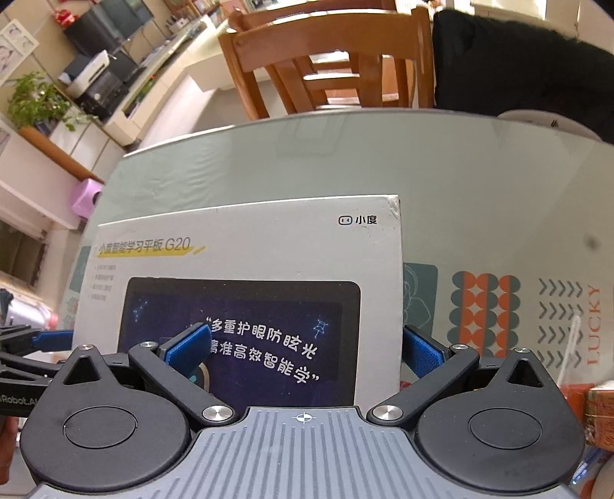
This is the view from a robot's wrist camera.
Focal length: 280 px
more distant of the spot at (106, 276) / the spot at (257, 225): the spot at (106, 276)
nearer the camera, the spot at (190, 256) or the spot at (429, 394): the spot at (429, 394)
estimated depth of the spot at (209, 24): 86 inches
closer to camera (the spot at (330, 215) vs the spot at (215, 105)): the spot at (330, 215)
